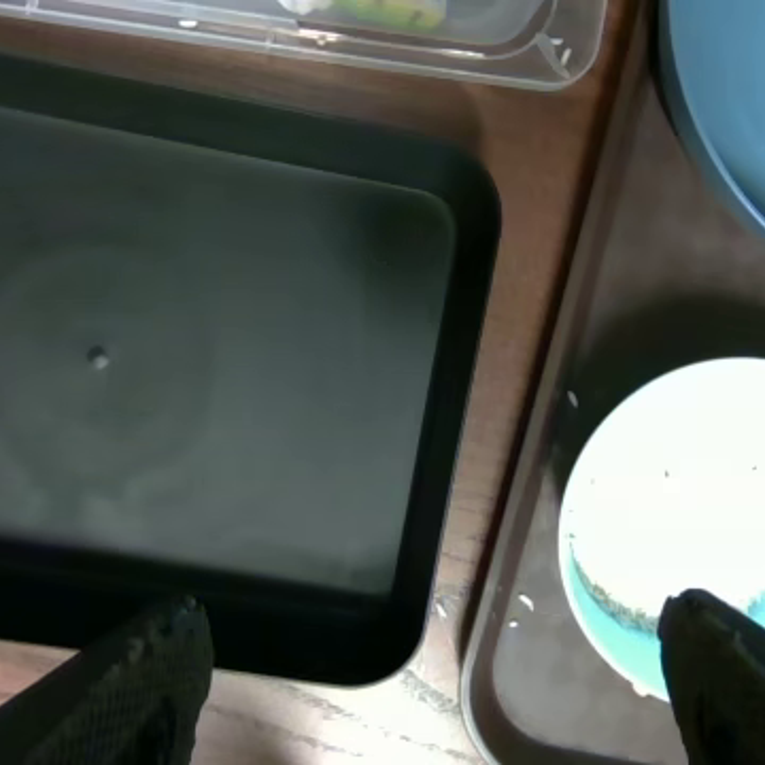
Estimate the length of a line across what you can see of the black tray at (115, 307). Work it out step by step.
Physical span ≈ 19.7 cm
Edge pixels: (52, 643), (127, 81)
Span in pixels = sqrt((127 - 52)^2 + (643 - 81)^2) = 567 px
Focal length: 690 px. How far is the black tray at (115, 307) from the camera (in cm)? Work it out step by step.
Depth = focal length * physical span / span in pixels = 690 * 19.7 / 567 = 24.0 cm
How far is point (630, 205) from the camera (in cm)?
27.1
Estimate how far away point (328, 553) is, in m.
0.28
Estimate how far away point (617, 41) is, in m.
0.27
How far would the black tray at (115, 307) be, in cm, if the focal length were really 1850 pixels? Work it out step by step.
Depth = focal length * physical span / span in pixels = 1850 * 19.7 / 567 = 64.3 cm
